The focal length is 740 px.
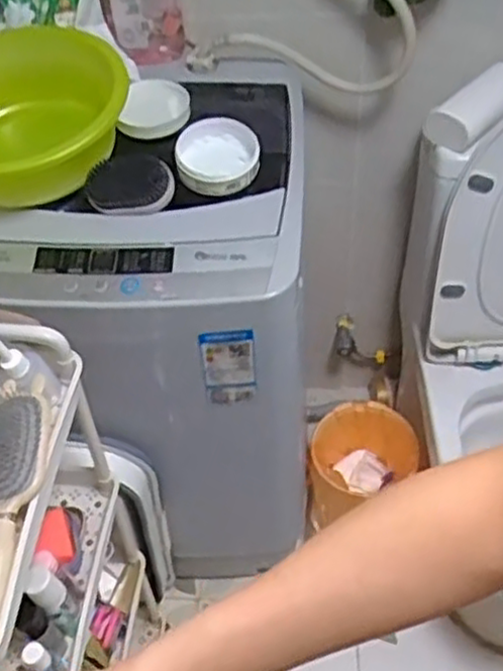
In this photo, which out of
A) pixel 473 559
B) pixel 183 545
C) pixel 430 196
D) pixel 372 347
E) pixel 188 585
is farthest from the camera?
pixel 372 347

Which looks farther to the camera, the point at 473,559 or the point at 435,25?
the point at 435,25

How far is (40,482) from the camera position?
0.665 m

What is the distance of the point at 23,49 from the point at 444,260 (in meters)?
0.659

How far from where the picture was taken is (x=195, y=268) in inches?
33.68

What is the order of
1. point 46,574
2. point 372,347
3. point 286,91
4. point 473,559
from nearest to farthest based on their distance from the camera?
point 473,559 < point 46,574 < point 286,91 < point 372,347

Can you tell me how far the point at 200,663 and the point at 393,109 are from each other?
102.5 centimetres

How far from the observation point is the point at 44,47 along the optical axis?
2.888ft

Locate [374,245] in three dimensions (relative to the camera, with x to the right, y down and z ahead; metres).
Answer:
(0.233, -0.170, 1.399)

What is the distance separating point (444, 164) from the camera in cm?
107.6

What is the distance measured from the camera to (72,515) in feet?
3.082

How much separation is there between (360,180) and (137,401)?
0.578 m

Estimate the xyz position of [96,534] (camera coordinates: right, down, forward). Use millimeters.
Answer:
(-203, 260, 960)

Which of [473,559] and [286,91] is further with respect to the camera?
[286,91]

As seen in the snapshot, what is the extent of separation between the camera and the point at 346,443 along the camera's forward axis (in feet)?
4.684

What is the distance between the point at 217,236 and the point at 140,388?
0.725 feet

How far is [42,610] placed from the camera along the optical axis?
2.635ft

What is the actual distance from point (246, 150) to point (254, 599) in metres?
0.663

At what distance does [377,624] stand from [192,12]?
879 mm

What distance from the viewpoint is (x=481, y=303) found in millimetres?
1165

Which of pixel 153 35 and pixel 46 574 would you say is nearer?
pixel 46 574

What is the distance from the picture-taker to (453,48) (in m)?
1.110

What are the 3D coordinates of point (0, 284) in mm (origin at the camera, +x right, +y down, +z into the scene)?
(-289, -59, 849)
